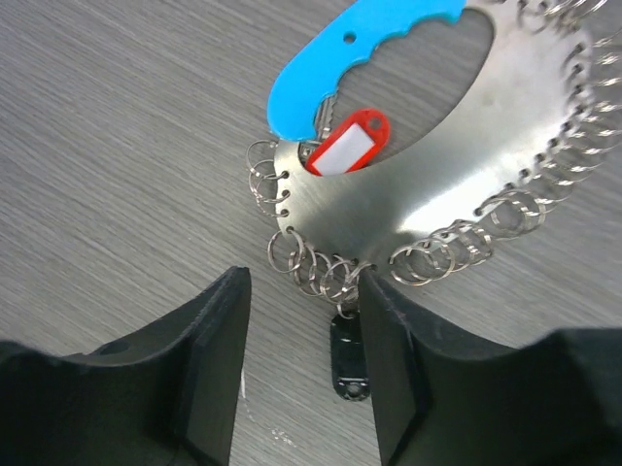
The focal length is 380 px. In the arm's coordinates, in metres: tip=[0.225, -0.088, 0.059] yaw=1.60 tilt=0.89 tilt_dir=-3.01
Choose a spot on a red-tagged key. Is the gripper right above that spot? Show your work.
Red-tagged key: pixel (363, 133)
Spot straight below the gripper: (315, 271)
Offset right in the image: about 0.024 m
Offset up in the image: about 0.068 m
Image right, in the arm's axes = (cos(yaw), sin(yaw)) = (cos(1.60), sin(1.60)) = (-0.029, 1.000)
Image up, in the arm's axes = (-sin(yaw), cos(yaw)) = (-1.000, -0.029)
Move = offset right * image right + offset up * image up = 0.024 * (-0.029, 1.000) + 0.068 * (-1.000, -0.029) = (-0.069, 0.022) m
New position = tip + move = (0.225, -0.088) + (-0.069, 0.022) = (0.156, -0.066) m
Length of the move = sqrt((-0.069)^2 + 0.022^2) = 0.072 m
Lined up (within 0.02 m)? 0.072 >= 0.02, so no
